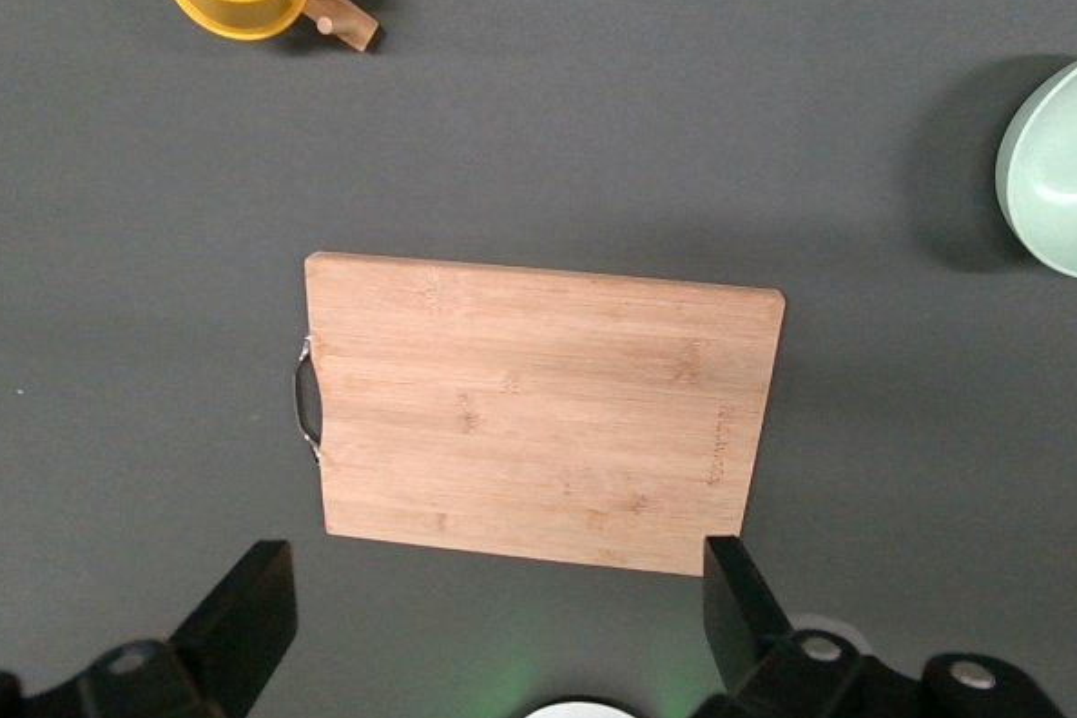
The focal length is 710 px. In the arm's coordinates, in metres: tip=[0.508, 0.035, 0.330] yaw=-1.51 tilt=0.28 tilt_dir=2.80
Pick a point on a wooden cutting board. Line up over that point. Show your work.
Wooden cutting board: at (533, 414)
Where the gripper would land: (583, 244)
Gap right in the picture: about -0.036 m
Gap up in the picture: about -0.124 m
Picture right, in the arm's axes = (cos(yaw), sin(yaw)) = (cos(-1.51), sin(-1.51)) = (0.061, -0.998)
Picture up, in the arm's axes = (-sin(yaw), cos(yaw)) = (0.998, 0.061)
Move = gap right * picture right + gap up * picture up = -0.036 * (0.061, -0.998) + (-0.124) * (0.998, 0.061) = (-0.126, 0.028) m
New position = tip + move = (0.508, 0.035) + (-0.126, 0.028) = (0.382, 0.063) m
Distance to move = sqrt((-0.126)^2 + 0.028^2) = 0.129 m
Lined up before the move (within 0.02 m)? 0.129 >= 0.02, so no
